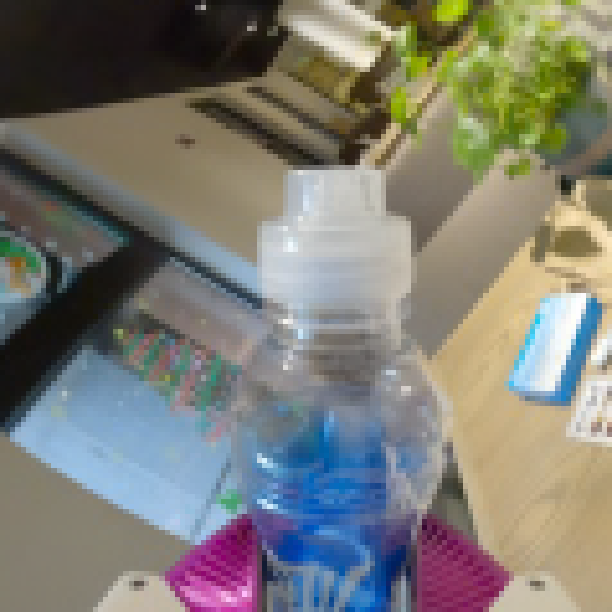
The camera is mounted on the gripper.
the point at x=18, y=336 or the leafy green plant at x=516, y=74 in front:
leafy green plant at x=516, y=74
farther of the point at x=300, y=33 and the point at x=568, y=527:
point at x=300, y=33
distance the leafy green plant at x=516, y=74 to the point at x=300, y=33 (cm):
516.1
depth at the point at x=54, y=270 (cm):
128.5
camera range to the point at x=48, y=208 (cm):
150.8
